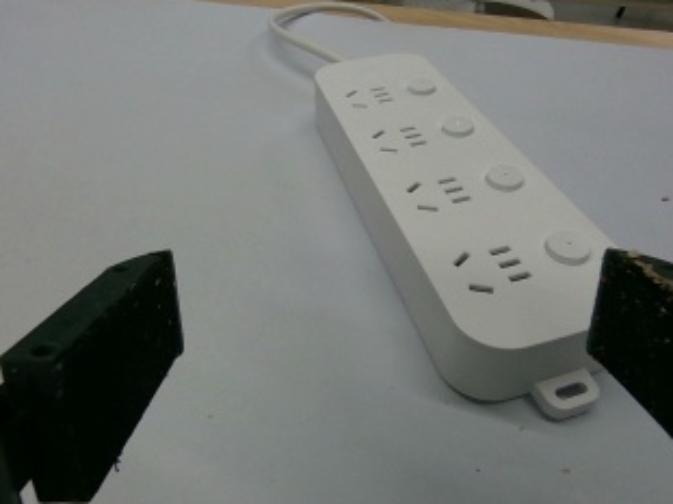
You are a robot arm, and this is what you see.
Question: Need to know the nearer one: the power strip @ <455, 195> or the spot at <511, 70>.
Answer: the power strip @ <455, 195>

Question: Now find how far the spot at <236, 388> is from the power strip @ <455, 195>. No need to be exact.
Answer: roughly 109 millimeters

Question: What's the distance between the spot at <431, 290> and the spot at <193, 210>? No need to be exact.
Answer: roughly 132 millimeters

Question: Is the spot at <193, 210> nearer than 300 millimeters to the camera or not?
Answer: yes

Question: Is the spot at <641, 98> nearer to the camera than the spot at <483, 429>, or the other way round?
Answer: the spot at <483, 429>

Question: Tell me the distance between the camera and the spot at <236, 388>. No need to be exact.
Answer: roughly 163 millimeters

Question: What's the distance from my viewpoint to the spot at <431, 290>? No need to be exact.
Answer: roughly 155 millimeters

Question: Measure the straight-line distance from the spot at <511, 70> to the spot at <483, 429>. No need to be exact.
Answer: roughly 263 millimeters

